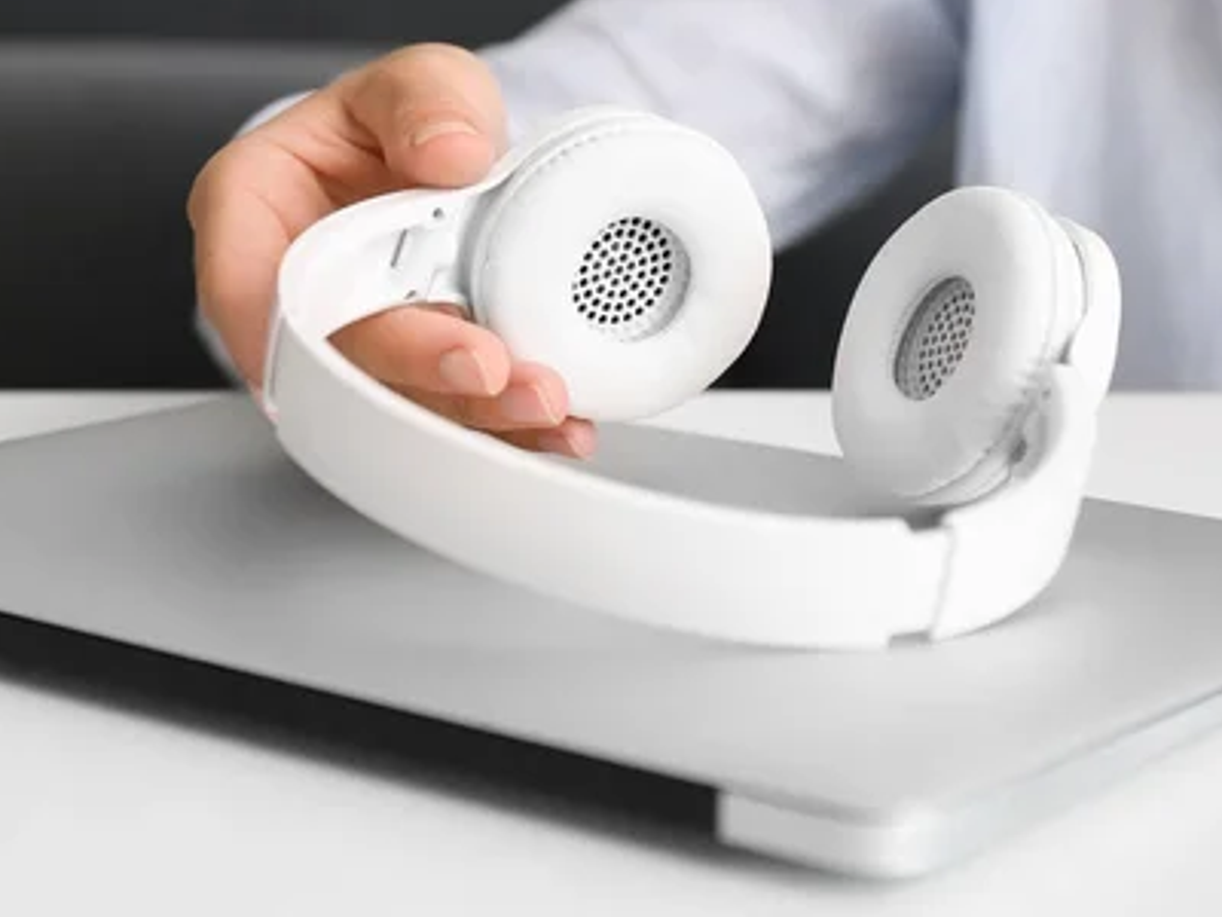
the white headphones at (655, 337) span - 17 centimetres
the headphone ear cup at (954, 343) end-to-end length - 7 centimetres
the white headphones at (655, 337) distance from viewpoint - 78 centimetres
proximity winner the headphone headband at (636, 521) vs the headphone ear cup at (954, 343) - the headphone headband
